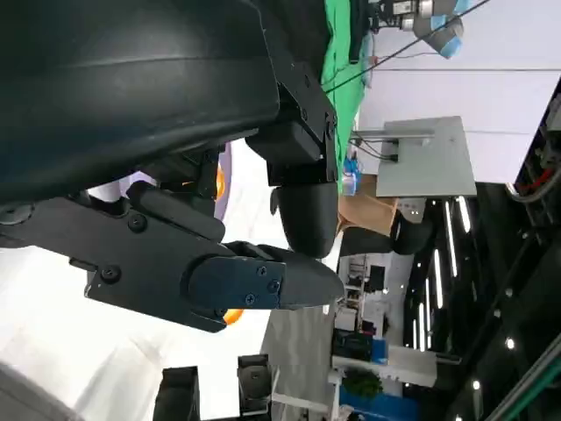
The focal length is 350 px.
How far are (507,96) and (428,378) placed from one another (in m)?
4.74

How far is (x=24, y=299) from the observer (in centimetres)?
21.8

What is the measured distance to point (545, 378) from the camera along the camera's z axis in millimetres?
2718

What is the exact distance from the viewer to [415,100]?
6.693 feet

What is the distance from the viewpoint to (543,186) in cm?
336.6

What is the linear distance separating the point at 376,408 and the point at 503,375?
7.381 feet

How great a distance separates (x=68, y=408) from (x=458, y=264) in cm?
527.8

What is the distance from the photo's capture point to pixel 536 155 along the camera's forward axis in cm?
372.3

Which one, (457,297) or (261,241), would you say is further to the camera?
(457,297)

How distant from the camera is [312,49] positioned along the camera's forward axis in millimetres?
740

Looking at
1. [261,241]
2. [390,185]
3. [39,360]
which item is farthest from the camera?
[390,185]

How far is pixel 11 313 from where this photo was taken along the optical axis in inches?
8.30

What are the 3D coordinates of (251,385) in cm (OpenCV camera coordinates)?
(-2.7, 13.7, 27.1)

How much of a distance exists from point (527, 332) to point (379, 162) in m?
2.85

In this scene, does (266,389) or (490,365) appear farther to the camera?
(490,365)

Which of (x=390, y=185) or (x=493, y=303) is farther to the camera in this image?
(x=493, y=303)

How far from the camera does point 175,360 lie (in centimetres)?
40.4

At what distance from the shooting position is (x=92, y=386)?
27.7 centimetres

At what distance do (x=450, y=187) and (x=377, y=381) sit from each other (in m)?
5.06

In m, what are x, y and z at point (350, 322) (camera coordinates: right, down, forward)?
(1.061, 1.807, 5.623)

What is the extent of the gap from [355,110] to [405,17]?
349 millimetres

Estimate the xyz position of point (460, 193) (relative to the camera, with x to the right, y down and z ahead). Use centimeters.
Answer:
(60.9, -6.4, 119.2)

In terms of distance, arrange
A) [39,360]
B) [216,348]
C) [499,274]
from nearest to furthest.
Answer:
[39,360] → [216,348] → [499,274]
